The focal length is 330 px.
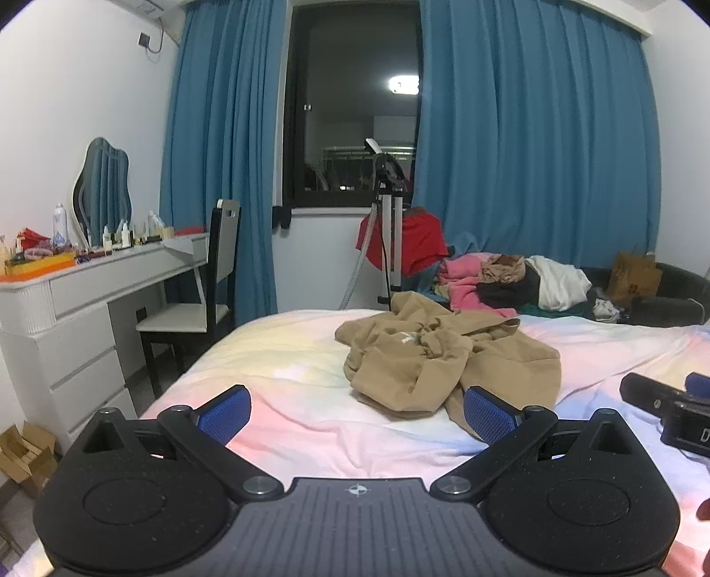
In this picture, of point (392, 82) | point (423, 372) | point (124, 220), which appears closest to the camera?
point (423, 372)

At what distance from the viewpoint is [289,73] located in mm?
1615

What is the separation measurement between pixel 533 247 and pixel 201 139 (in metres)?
1.962

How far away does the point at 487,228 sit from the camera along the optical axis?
1.570m

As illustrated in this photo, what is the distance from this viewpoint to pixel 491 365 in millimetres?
464

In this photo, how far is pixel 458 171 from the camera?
149.5 cm

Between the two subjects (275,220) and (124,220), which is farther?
(275,220)

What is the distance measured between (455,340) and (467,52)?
66.31 inches

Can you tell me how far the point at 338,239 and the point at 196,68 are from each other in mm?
1444

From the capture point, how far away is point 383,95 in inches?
64.80

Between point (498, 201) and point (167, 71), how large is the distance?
2.123 m

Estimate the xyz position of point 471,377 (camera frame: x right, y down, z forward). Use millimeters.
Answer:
(166, 100, 456)

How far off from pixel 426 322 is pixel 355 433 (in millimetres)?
274

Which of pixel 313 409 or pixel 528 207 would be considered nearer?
pixel 313 409

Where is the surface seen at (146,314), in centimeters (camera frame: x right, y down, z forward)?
(-117.8, 3.1, 158.2)

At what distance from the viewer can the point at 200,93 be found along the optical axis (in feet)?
4.929

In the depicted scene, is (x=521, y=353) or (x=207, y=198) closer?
(x=521, y=353)

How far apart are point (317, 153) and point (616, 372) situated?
1837mm

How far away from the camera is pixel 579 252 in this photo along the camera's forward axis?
1.507 metres

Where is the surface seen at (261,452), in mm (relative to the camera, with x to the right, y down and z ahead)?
(-107, 160, 335)

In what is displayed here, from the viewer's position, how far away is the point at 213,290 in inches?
49.98

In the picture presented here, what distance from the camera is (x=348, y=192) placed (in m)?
1.782

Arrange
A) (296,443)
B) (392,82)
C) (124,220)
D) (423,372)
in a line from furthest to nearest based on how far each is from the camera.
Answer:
(392,82), (124,220), (423,372), (296,443)
